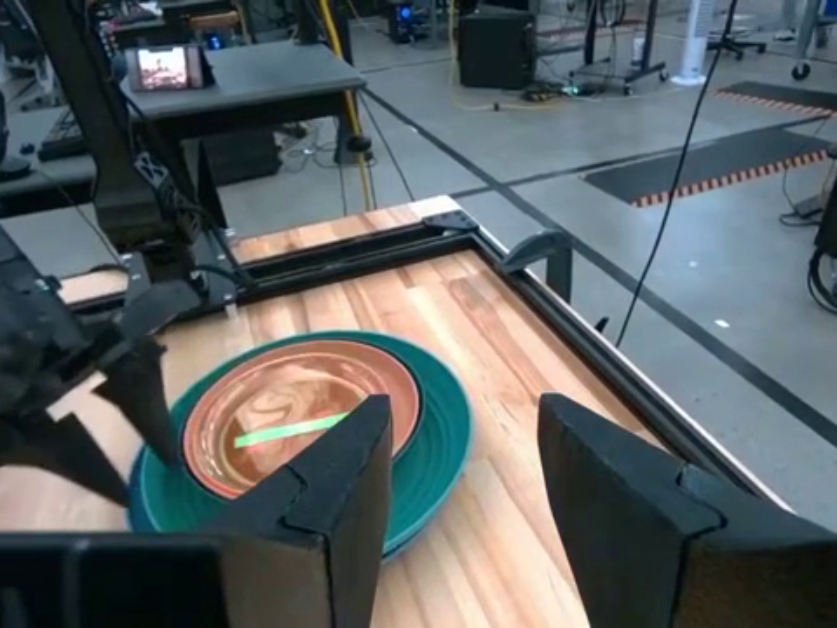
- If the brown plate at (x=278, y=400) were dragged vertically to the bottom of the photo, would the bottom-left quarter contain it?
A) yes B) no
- A
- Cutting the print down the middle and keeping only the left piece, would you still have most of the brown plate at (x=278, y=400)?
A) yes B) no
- A
